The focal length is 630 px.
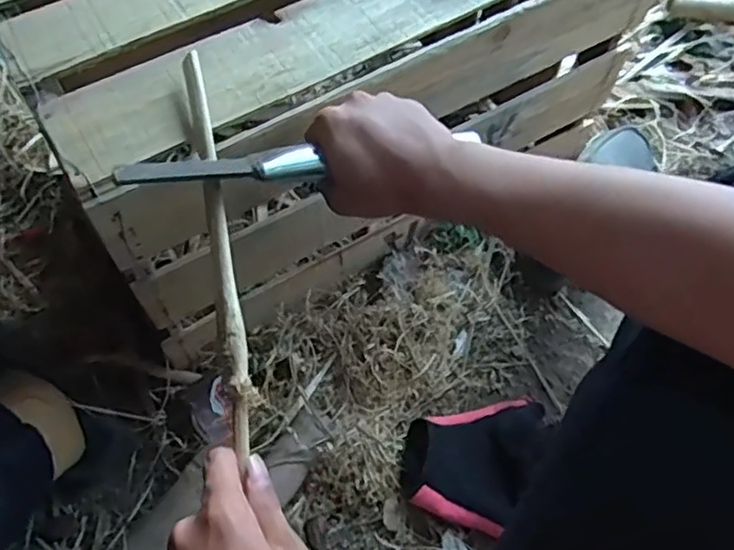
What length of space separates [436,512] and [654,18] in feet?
2.850

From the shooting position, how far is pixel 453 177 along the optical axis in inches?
15.52

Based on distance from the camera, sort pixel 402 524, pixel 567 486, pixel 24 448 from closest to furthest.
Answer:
pixel 567 486
pixel 24 448
pixel 402 524

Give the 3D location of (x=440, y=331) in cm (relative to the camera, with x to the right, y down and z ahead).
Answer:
(8.2, 6.3, 73.5)

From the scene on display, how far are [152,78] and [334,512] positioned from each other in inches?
18.15

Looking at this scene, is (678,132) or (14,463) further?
(678,132)

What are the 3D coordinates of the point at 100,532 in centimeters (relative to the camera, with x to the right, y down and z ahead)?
(-27.8, 26.6, 65.7)

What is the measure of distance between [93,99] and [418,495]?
475mm

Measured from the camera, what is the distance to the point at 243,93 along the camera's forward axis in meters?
0.487

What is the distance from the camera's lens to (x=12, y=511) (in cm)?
47.4

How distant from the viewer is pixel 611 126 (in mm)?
936

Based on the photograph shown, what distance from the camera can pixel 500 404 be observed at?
2.369ft

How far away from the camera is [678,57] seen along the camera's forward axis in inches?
39.68

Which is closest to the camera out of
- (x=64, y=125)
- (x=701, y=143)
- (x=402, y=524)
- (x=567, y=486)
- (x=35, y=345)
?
(x=567, y=486)

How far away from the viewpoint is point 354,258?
757 millimetres

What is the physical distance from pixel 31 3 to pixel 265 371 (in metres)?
0.433

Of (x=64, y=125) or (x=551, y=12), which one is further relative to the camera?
(x=551, y=12)

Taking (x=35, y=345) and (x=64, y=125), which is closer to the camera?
(x=64, y=125)

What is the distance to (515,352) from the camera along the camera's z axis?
2.491ft

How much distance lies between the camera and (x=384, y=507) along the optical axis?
65.7 cm

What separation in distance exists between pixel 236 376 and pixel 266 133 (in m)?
0.195

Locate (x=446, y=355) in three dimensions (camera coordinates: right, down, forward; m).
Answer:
(0.090, 0.091, 0.742)

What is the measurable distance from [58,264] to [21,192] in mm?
139
